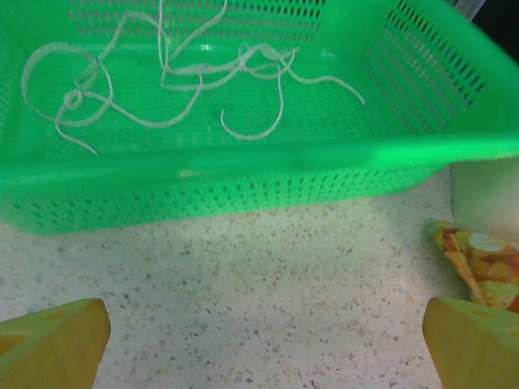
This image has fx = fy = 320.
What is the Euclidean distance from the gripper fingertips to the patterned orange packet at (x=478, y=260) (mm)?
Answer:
175 mm
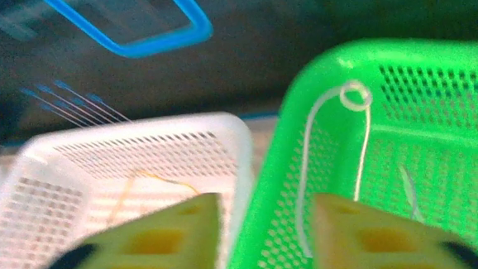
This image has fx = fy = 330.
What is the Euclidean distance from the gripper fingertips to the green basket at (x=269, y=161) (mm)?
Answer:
157 mm
